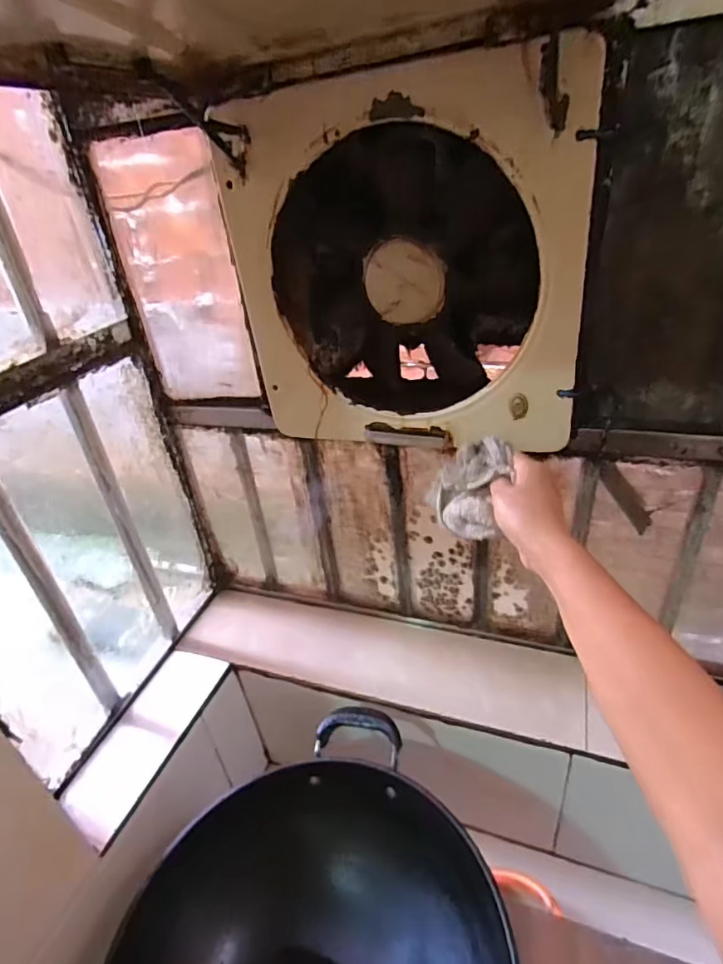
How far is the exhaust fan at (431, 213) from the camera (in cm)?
50.9
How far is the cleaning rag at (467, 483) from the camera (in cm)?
49.5
